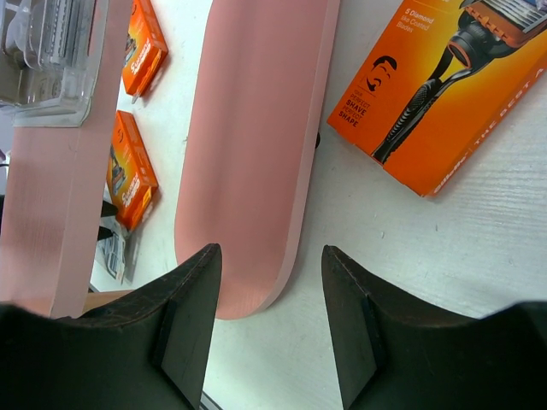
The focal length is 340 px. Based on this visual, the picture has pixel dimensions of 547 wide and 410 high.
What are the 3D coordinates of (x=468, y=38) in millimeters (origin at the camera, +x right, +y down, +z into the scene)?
(118, -99, 199)

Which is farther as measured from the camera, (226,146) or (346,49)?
(226,146)

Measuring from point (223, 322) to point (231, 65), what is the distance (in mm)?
275

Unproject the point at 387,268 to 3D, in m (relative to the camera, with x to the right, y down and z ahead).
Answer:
(0.084, 0.047, 0.245)

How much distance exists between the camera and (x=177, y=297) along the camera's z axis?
86mm

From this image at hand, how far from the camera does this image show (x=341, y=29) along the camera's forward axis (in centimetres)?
29.2

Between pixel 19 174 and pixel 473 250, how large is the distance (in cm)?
31.6

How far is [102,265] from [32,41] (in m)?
0.480

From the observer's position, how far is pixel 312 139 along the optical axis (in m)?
0.280

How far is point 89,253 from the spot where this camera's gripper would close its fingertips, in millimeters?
89

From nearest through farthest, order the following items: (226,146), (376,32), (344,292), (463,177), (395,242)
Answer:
(344,292) → (463,177) → (395,242) → (376,32) → (226,146)

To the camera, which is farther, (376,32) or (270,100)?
(270,100)

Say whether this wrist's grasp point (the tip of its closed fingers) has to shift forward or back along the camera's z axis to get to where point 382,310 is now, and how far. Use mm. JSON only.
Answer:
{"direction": "back", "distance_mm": 76}

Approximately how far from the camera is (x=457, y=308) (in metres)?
0.210

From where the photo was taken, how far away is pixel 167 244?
462 millimetres

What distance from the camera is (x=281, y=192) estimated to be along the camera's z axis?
0.287 meters

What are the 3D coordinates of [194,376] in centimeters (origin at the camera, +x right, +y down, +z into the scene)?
(-2.4, 5.3, 10.2)

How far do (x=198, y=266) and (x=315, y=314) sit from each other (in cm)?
19.8

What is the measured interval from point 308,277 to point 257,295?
0.157 feet

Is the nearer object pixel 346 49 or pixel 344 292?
pixel 344 292

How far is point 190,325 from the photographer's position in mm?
97

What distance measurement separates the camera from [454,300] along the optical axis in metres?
0.212

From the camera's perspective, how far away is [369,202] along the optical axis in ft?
0.850

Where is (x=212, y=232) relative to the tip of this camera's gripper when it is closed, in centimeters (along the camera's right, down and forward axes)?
(-5.8, 1.1, 19.8)

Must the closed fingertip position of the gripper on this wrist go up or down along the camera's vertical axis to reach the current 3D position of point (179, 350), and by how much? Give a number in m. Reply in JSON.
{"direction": "down", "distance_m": 0.020}

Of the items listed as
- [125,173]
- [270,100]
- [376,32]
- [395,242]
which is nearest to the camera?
[395,242]

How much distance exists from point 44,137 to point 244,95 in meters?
0.186
